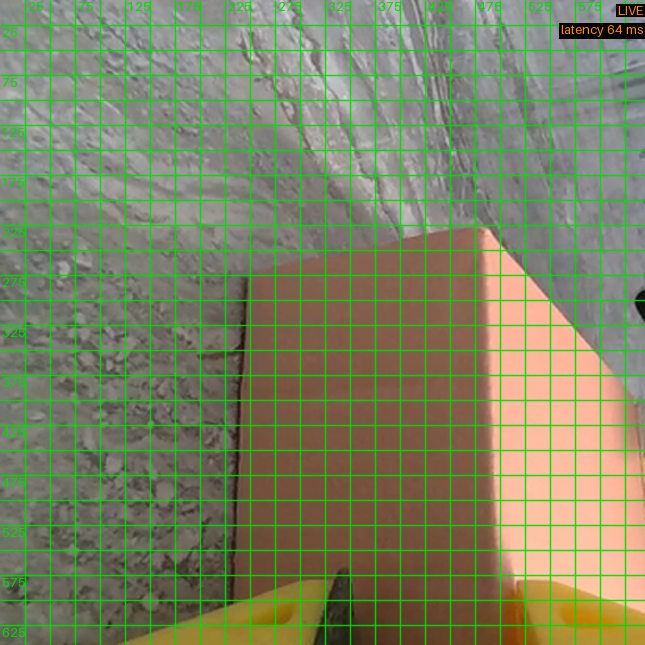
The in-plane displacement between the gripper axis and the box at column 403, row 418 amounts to 0.1 inches left and 0.8 inches up.
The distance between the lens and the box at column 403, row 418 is 3.9 inches.
